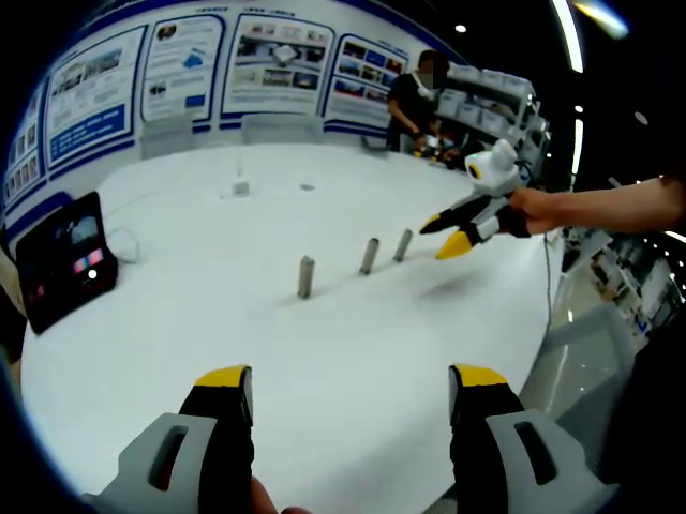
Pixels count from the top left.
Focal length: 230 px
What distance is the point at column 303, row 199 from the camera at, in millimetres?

480 mm.

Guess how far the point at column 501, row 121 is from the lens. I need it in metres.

1.632 m.

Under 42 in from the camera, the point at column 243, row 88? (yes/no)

No.

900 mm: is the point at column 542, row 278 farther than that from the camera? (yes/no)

No.

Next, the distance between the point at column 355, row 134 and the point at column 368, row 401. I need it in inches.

104.4 in.

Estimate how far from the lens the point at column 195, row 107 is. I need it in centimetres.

124.7 cm.

